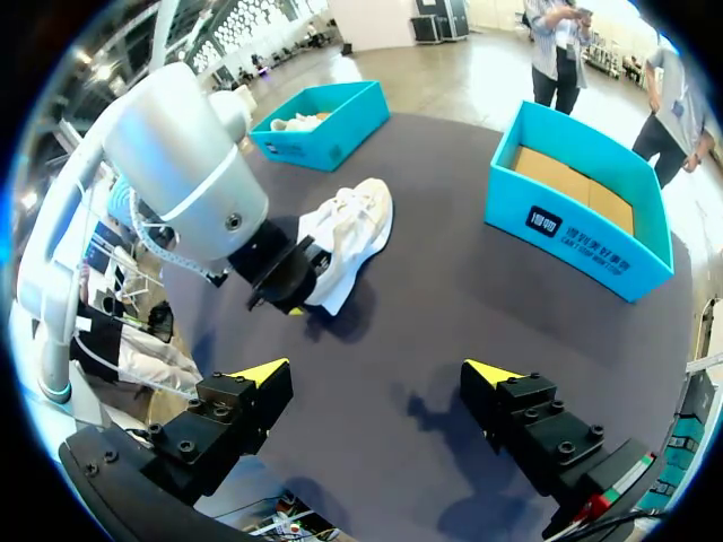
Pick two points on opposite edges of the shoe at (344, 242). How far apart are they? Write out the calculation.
Real size ≈ 13.5 cm
Edges: (304, 214), (367, 258)
Size in the image = √((367 - 304)² + (258 - 214)²) = 77 px
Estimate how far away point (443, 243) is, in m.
0.420
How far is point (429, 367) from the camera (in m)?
0.342
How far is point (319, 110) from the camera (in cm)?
76.6
